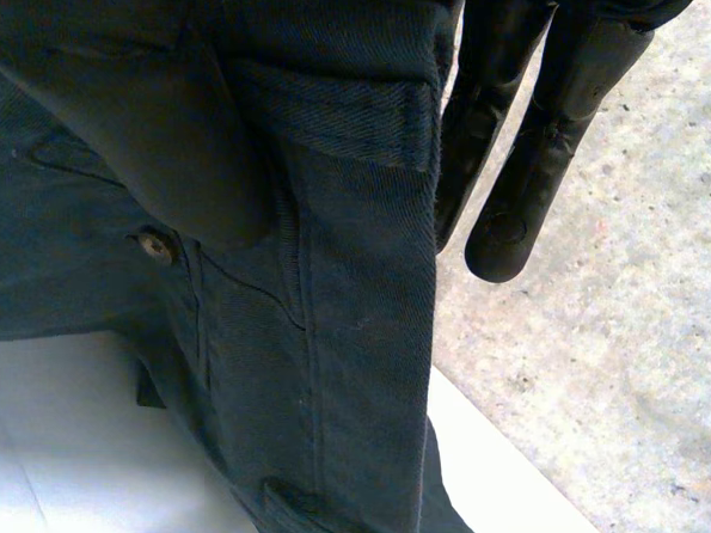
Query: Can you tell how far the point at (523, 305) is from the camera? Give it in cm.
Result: 63.9cm.
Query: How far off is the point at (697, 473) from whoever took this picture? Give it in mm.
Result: 534mm.
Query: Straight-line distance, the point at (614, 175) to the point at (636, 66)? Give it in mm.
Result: 138mm.
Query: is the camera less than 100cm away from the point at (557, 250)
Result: Yep.
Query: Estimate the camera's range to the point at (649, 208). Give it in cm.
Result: 57.2cm.
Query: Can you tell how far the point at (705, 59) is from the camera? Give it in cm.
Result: 55.3cm.
